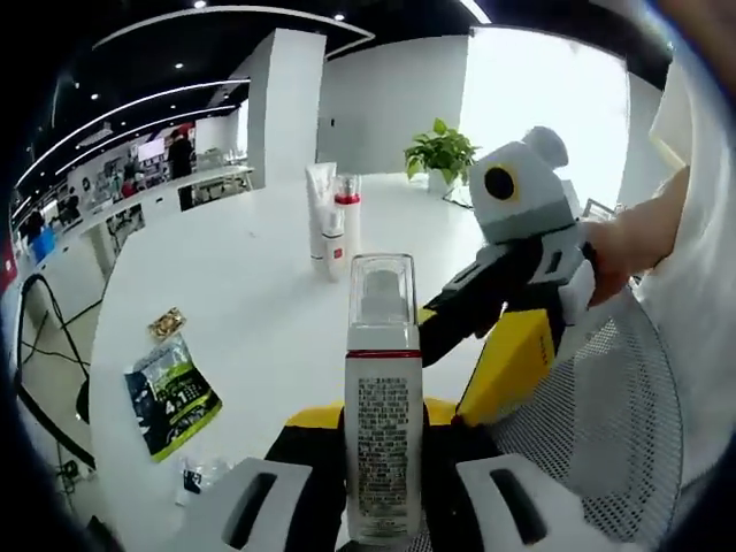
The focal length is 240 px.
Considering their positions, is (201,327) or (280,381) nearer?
(280,381)

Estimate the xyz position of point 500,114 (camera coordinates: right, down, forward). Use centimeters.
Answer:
(119.1, -172.0, 169.5)

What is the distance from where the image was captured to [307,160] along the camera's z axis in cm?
257.6

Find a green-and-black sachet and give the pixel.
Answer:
[170, 397]

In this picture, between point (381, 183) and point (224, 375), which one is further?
point (381, 183)

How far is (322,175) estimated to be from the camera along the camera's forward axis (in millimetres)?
324

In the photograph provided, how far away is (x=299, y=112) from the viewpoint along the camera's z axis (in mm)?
2133

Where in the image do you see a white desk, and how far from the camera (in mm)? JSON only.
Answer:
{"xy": [253, 299], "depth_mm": 333}

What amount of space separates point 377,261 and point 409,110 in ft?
9.713

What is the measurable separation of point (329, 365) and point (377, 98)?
3.225 m

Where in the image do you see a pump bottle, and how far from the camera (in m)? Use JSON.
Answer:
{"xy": [384, 403], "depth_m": 0.076}

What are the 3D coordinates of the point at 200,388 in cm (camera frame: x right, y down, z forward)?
(-19.6, 10.8, 19.8)

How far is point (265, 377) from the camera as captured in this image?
0.230m

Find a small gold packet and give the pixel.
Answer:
(166, 324)

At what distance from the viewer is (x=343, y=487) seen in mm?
65

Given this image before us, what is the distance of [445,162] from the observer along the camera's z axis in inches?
37.93

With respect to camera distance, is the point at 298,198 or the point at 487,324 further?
the point at 298,198

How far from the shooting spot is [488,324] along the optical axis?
148 mm

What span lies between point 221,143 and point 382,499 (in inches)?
228.81

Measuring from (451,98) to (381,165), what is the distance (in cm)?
122.0

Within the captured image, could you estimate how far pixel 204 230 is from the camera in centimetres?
54.7
